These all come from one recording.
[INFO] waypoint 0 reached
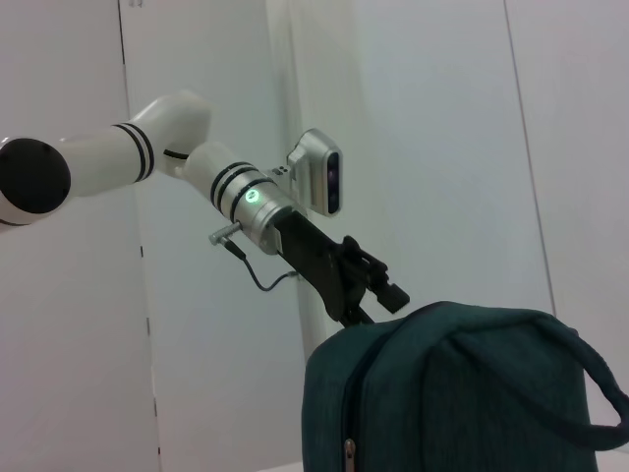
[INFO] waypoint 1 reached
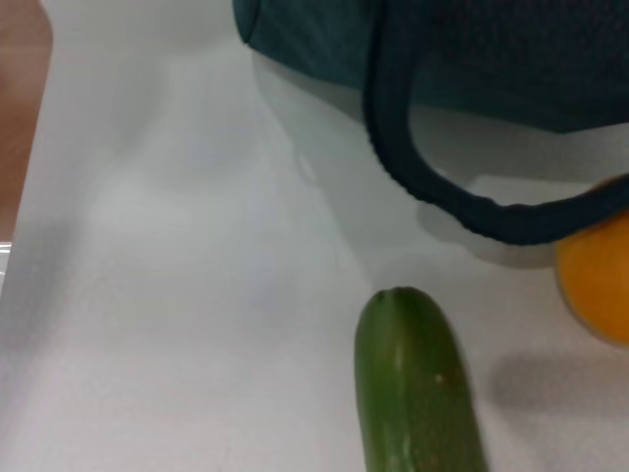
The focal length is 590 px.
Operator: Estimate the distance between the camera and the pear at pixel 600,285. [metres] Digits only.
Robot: 0.22
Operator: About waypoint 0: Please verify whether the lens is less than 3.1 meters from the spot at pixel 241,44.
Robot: Yes.
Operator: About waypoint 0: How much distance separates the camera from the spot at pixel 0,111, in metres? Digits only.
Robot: 1.18
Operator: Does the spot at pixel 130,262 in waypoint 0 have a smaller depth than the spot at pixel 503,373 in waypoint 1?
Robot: No.
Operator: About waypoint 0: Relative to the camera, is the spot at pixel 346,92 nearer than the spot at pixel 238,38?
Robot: Yes.
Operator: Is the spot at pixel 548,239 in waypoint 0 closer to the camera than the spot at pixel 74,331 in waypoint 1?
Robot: No.
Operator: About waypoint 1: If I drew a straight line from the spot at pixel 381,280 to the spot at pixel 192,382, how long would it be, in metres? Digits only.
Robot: 0.09
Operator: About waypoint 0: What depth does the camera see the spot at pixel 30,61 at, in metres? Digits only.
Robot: 1.20
